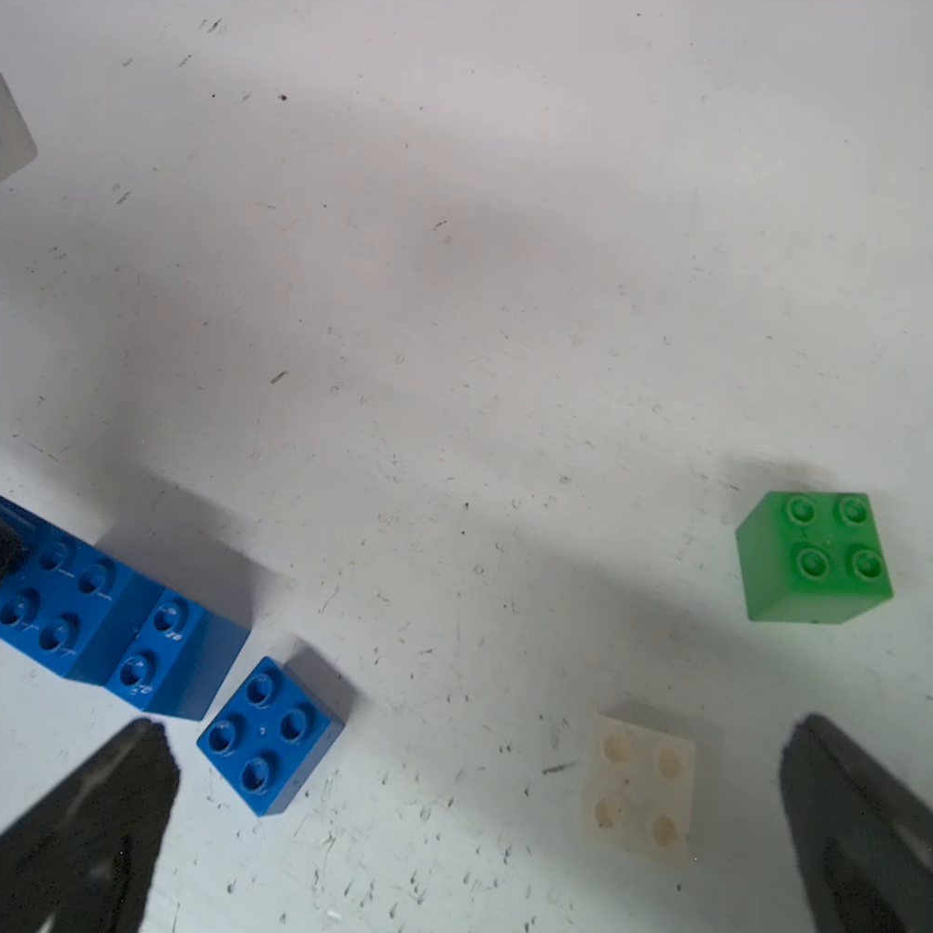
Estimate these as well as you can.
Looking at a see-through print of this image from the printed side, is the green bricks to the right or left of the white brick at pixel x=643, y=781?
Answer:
right
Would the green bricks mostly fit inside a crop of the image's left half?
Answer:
no
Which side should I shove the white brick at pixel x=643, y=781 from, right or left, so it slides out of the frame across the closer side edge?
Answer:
left
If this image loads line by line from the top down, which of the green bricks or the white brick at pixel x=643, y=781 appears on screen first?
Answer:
the green bricks
